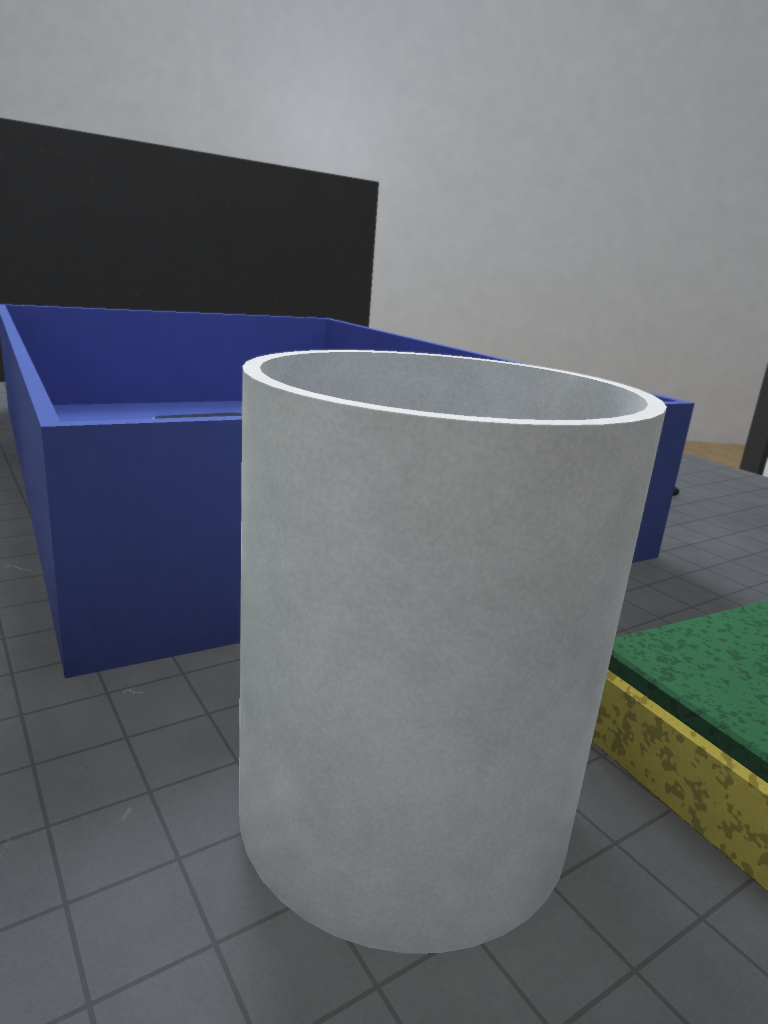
- sensor-to-mug at pixel <427, 630> distance: 10.2 cm
- sensor-to-point at <485, 151> distance: 341.4 cm
- sensor-to-point at <101, 409> distance: 51.0 cm
- sensor-to-point at <109, 96> distance: 323.8 cm
- sensor-to-point at <59, 316> distance: 49.4 cm
- sensor-to-point at <593, 172> distance: 347.6 cm
- which farther the point at <621, 591> or the point at <28, 557>: the point at <28, 557>
